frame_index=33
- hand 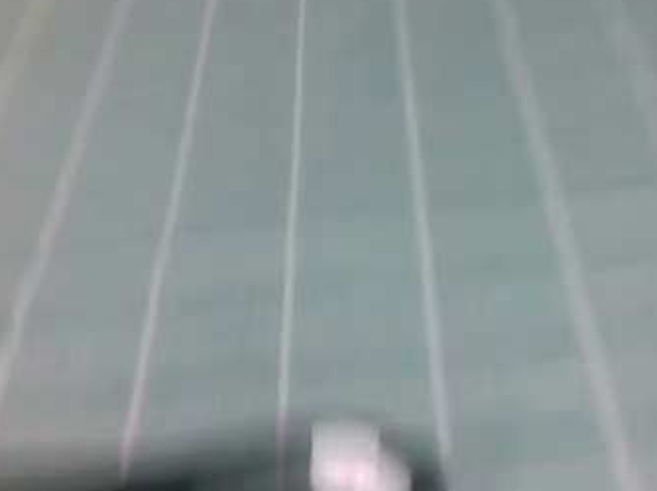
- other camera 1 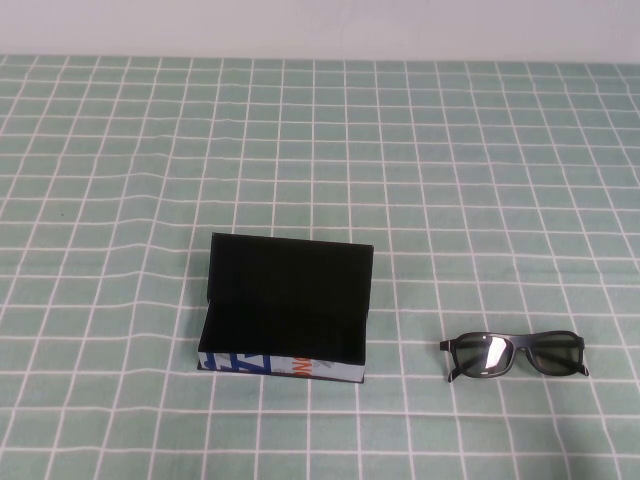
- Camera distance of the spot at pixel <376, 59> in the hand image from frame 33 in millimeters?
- 574 millimetres.
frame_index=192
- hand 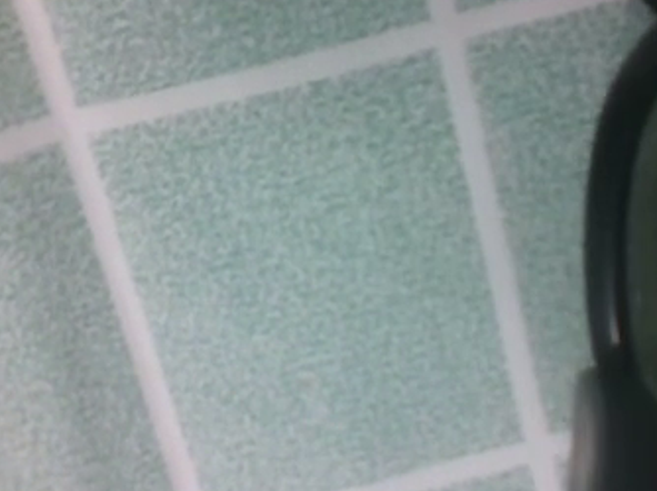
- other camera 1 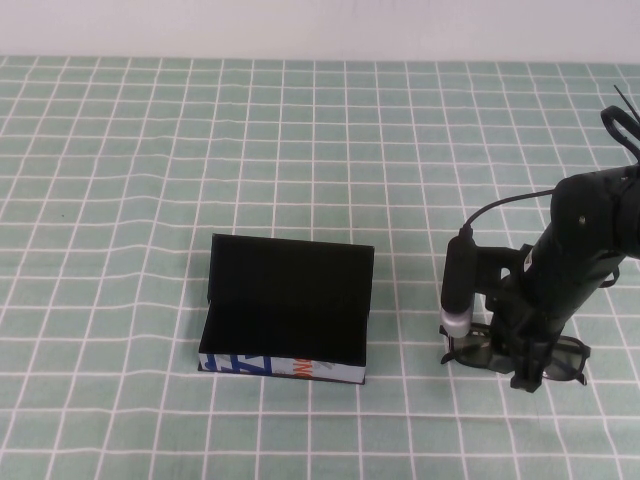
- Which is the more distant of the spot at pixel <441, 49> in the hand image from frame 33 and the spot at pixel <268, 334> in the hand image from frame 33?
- The spot at pixel <441, 49> in the hand image from frame 33 is the more distant one.
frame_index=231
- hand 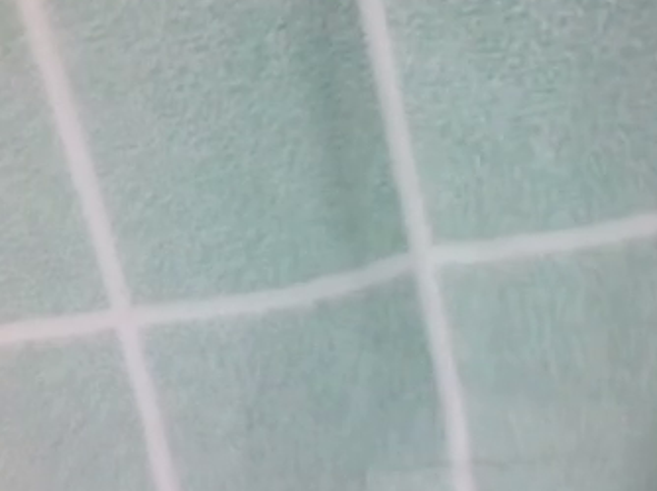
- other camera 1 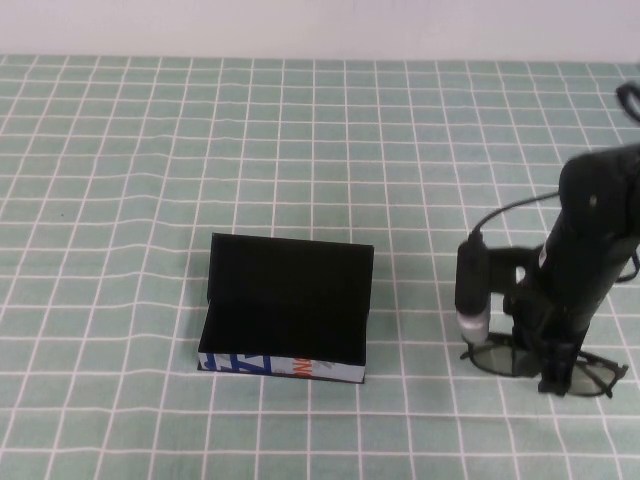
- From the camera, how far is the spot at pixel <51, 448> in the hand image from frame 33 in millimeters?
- The camera is 378 millimetres from the spot at pixel <51, 448> in the hand image from frame 33.
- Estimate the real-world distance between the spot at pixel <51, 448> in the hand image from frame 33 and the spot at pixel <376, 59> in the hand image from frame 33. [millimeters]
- My estimate is 273 millimetres.
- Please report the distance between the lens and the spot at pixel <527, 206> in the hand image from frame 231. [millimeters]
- The spot at pixel <527, 206> in the hand image from frame 231 sits about 143 millimetres away.
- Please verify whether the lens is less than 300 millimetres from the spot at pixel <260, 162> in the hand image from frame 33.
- no
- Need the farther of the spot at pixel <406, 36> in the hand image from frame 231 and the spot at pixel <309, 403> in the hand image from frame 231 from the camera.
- The spot at pixel <309, 403> in the hand image from frame 231 lies farther out.
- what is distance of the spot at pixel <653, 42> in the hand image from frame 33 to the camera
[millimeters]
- Roughly 547 millimetres.
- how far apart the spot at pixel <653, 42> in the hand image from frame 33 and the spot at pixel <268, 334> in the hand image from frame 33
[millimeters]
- That's roughly 254 millimetres.
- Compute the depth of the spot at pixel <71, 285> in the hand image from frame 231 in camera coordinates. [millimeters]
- Roughly 151 millimetres from the viewpoint.
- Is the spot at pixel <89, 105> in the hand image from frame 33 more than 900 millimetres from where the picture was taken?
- no
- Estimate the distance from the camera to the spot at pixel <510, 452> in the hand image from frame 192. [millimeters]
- About 132 millimetres from the camera.
